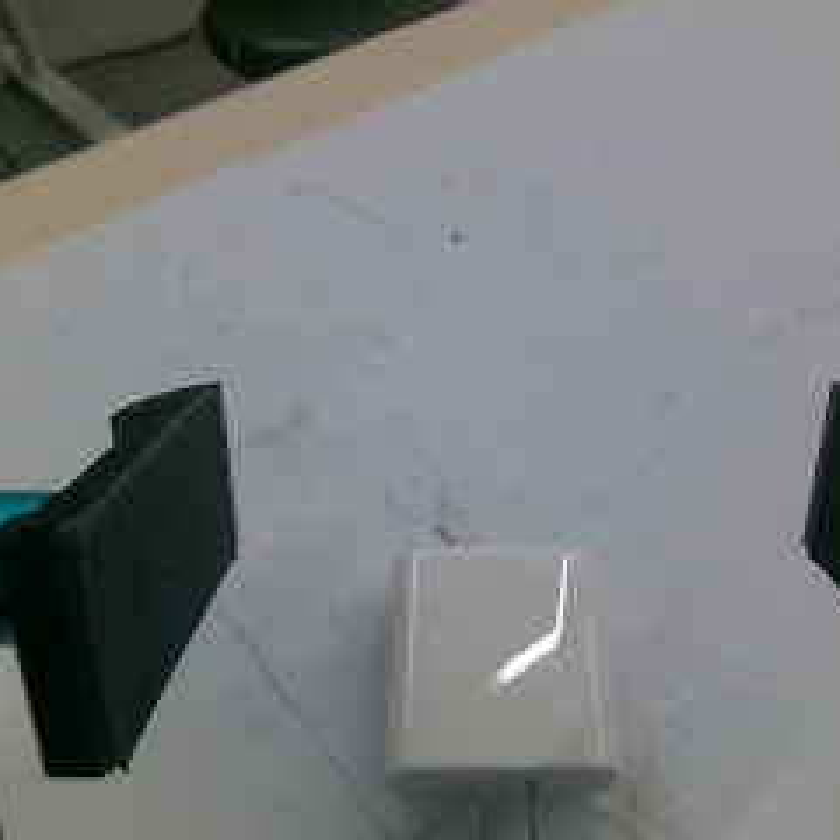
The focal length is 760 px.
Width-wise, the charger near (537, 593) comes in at 43 mm.
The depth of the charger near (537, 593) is 168 mm.
